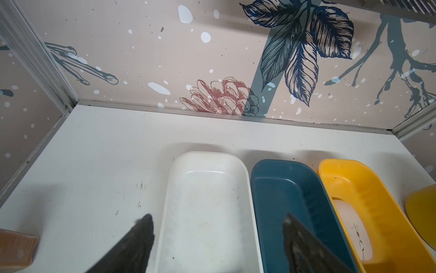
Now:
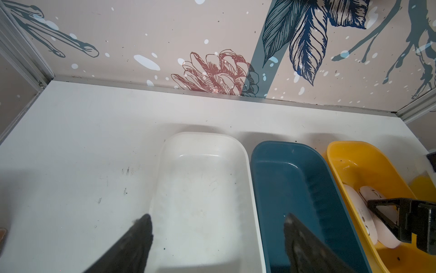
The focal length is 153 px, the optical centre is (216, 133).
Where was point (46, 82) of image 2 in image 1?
[71, 106]
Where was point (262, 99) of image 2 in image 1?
[262, 119]
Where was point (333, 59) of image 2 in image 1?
[325, 84]
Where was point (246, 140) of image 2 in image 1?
[247, 157]
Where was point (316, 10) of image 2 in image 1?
[306, 45]
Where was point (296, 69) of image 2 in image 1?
[292, 93]
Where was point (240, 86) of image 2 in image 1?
[241, 107]
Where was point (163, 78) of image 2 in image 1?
[172, 101]
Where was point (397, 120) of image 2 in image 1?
[392, 138]
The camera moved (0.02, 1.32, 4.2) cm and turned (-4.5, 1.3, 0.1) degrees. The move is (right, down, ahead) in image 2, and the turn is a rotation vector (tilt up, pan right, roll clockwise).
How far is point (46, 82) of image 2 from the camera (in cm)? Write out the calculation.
Match in image 1: (71, 106)
Lens distortion: small
Without the rotation = (71, 106) rotated by (4.5, -1.3, -0.1) degrees = (62, 93)
Shift in x = 62 − 46 = 16 px
Pixels from centre = 62 − 216 = -154 px
Depth = (focal length × move right − pixels from centre × move ahead) ÷ shift = (153 × 0.02 − (-154) × 4.2) ÷ 16 = (3.06 − (-646.8)) ÷ 16 = 649.86 ÷ 16 = 40.6 cm
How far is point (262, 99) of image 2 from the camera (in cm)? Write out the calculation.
Match in image 1: (262, 119)
Lens distortion: small
Without the rotation = (262, 119) rotated by (4.5, -1.3, -0.1) degrees = (259, 107)
Shift in y = 107 − 99 = 8 px, too small to triangulate
Depth ≈ 50.9 cm
